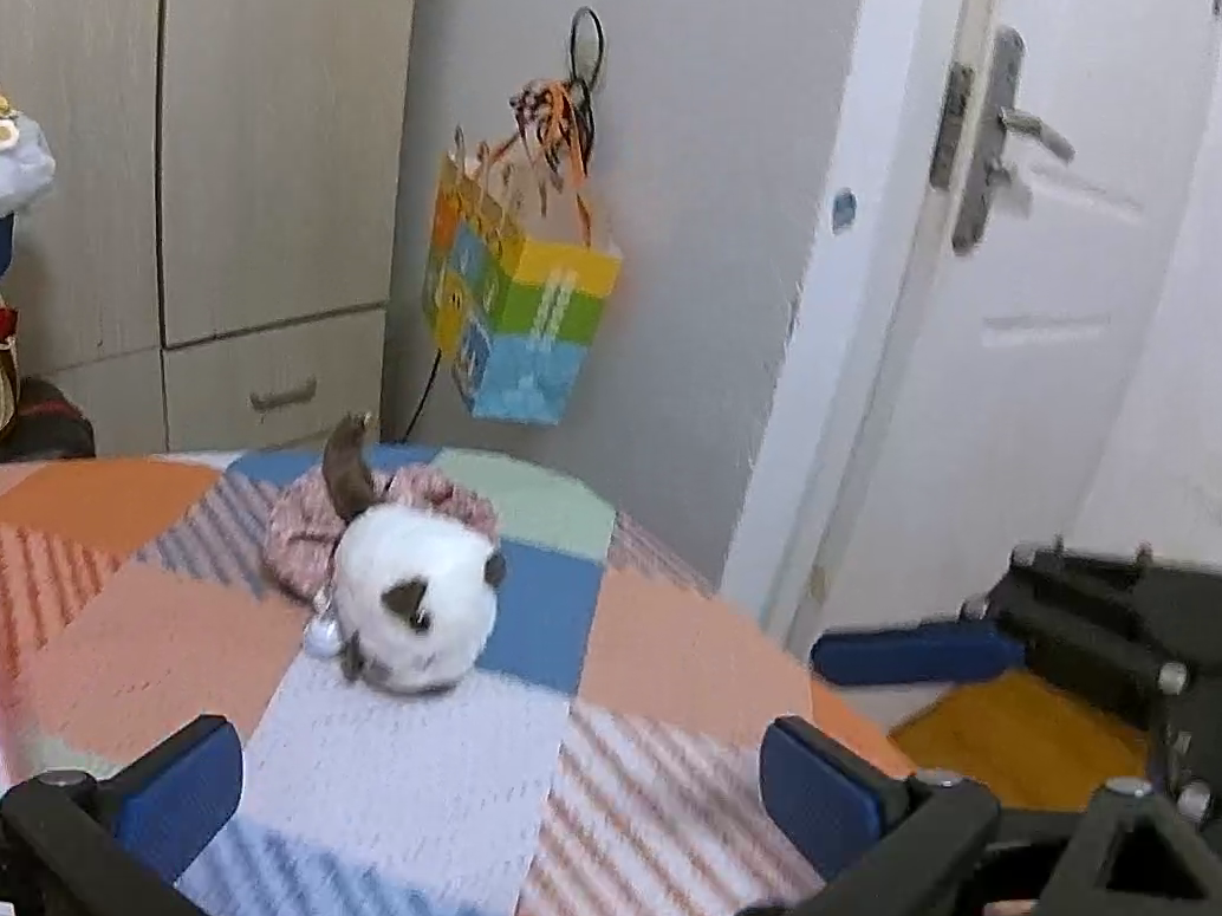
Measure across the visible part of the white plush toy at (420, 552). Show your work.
Actual span ≈ 6.9 cm
Edge pixels: (334, 558), (494, 547)
Apparent span = √((494 - 334)² + (558 - 547)²) = 160 px
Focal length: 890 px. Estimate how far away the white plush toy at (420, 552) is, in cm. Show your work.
Depth = focal length × actual span / apparent span = 890 × 6.9 / 160 = 38.4 cm
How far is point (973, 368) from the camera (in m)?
0.867
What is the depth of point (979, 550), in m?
1.143
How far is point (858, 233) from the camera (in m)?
0.701
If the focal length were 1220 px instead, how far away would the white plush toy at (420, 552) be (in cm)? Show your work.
Depth = focal length × actual span / apparent span = 1220 × 6.9 / 160 = 52.6 cm
